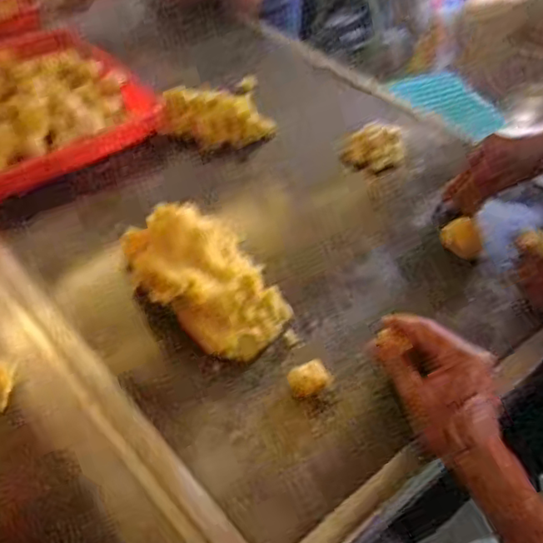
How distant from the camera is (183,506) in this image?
18.51 inches

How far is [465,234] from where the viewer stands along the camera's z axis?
65.4 cm

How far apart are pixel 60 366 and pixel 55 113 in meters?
0.339

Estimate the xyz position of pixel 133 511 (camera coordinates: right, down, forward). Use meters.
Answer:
(-0.113, 0.198, 0.467)

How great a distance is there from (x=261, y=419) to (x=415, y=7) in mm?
1846

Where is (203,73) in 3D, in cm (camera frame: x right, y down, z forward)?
(-13.5, -38.4, 118.0)

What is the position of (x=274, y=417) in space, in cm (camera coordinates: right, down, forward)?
(0.2, 13.6, 53.6)

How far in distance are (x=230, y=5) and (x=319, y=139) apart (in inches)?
11.40

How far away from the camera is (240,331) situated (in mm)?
562

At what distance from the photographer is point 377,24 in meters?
2.112

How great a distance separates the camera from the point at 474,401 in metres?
0.481

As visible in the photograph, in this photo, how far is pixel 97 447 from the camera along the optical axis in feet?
1.656

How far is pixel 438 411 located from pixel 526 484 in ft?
0.281

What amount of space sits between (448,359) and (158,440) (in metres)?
0.260

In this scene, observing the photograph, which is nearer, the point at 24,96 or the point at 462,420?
the point at 462,420

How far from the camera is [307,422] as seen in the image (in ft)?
1.742

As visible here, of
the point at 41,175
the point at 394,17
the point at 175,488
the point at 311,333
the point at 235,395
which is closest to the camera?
the point at 175,488

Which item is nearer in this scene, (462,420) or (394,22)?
(462,420)

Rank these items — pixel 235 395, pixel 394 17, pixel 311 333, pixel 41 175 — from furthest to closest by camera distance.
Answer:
pixel 394 17 > pixel 41 175 > pixel 311 333 > pixel 235 395

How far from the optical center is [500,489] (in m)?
0.468

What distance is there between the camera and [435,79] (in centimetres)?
146.3

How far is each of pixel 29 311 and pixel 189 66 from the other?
0.735 metres
